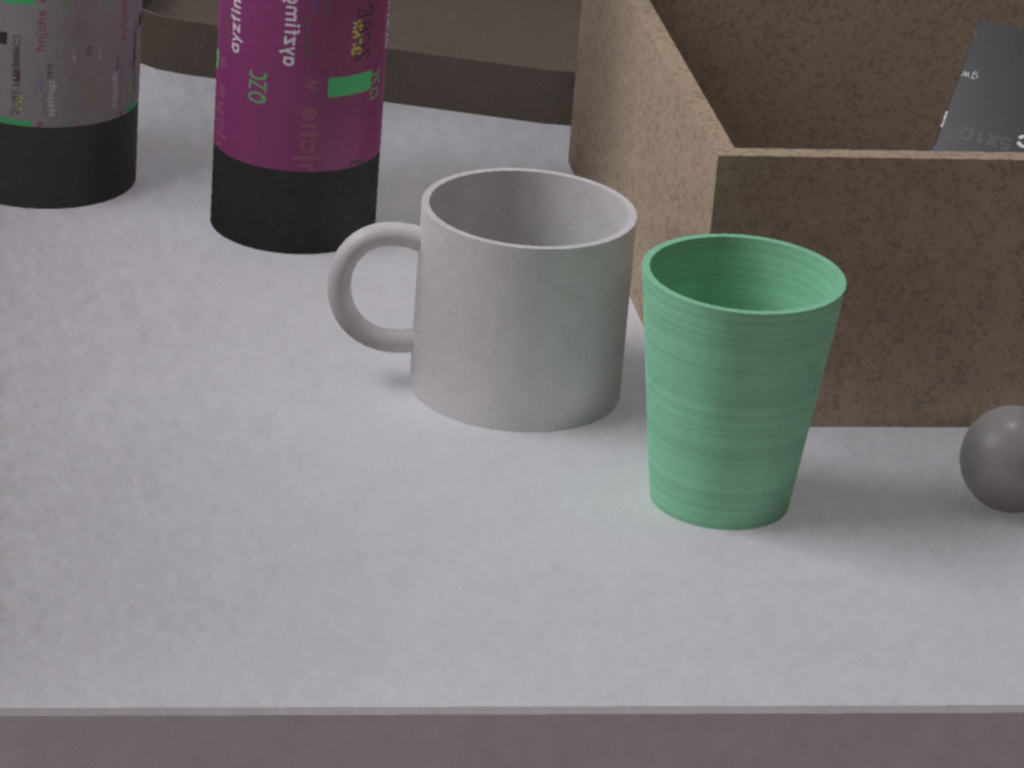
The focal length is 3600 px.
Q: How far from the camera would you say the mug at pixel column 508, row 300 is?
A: 1.44 meters
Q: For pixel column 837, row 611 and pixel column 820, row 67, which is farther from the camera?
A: pixel column 820, row 67
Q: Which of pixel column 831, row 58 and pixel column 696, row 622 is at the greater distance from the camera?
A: pixel column 831, row 58
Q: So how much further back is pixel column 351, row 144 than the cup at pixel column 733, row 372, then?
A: 0.25 meters
